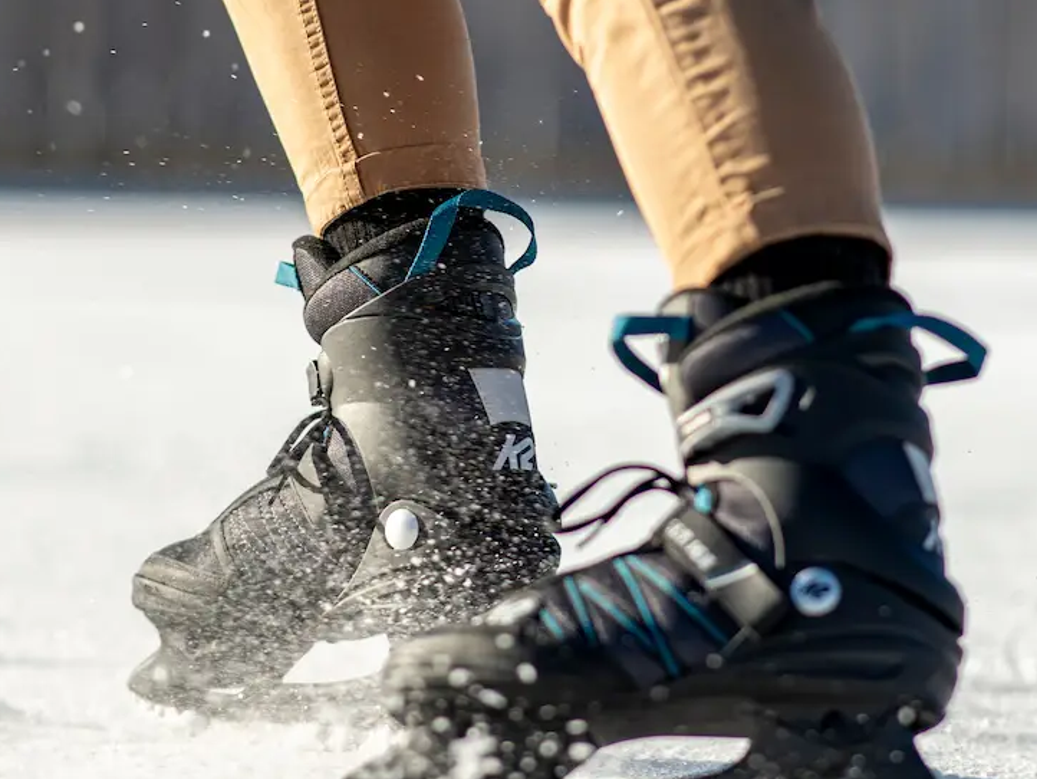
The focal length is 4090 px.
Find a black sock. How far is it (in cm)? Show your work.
Pixel: (807, 266)
Opposite edges: (715, 276), (889, 256)
Apparent size = √((889 − 715)² + (276 − 256)²) = 175 px
Real size ≈ 8.7 cm
Distance from the camera = focal length × real size ÷ apparent size = 4090 × 8.7 ÷ 175 = 203.3 cm
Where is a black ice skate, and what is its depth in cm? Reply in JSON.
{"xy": [726, 601], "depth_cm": 200.3}
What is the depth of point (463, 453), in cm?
224.4
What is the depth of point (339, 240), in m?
2.34
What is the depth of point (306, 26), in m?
2.35
